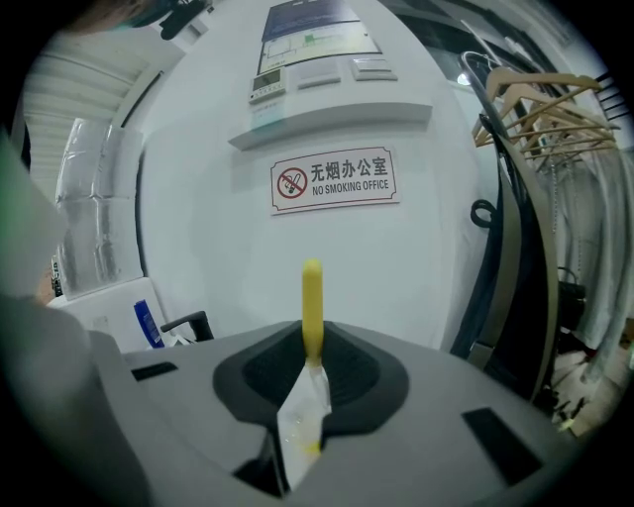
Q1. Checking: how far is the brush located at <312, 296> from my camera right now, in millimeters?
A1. That's 94mm.

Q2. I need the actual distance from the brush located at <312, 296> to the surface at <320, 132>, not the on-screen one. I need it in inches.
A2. 12.8in

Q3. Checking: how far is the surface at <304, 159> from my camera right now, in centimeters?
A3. The camera is 27.9cm from the surface at <304, 159>.

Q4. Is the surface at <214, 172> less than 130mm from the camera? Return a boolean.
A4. False

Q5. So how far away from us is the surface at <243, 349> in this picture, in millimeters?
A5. Depth: 62mm.

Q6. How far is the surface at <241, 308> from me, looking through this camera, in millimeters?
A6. The camera is 347mm from the surface at <241, 308>.

